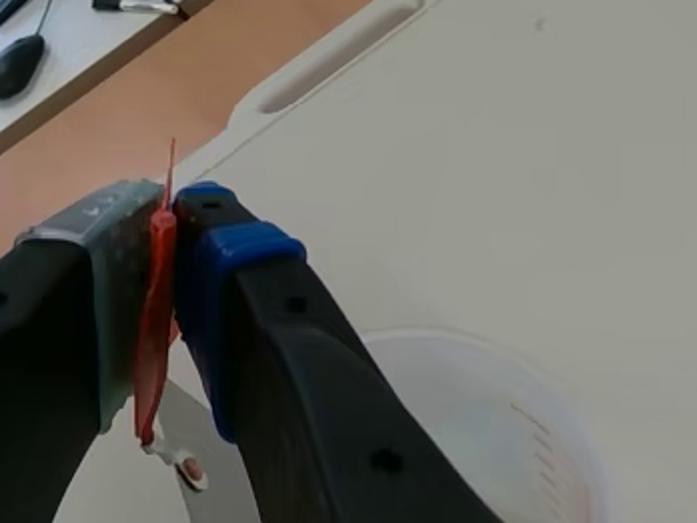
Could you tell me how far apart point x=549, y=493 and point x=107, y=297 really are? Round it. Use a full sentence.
The real-world distance between point x=549, y=493 and point x=107, y=297 is approximately 0.11 m.
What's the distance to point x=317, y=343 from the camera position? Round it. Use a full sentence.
The estimated depth of point x=317, y=343 from the camera is 0.08 m.
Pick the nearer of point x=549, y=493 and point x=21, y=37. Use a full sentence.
Depth-wise, of point x=549, y=493 and point x=21, y=37, the nearer is point x=549, y=493.
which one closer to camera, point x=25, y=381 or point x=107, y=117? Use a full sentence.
In the comparison between point x=25, y=381 and point x=107, y=117, the closer to the camera is point x=25, y=381.
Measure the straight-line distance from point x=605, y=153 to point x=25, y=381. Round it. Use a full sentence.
The Euclidean distance from point x=605, y=153 to point x=25, y=381 measures 0.28 m.
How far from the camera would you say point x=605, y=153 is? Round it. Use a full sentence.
Measured from the camera, point x=605, y=153 is 0.32 m away.
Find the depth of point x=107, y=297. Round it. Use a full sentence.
The distance between the lens and point x=107, y=297 is 0.11 m.
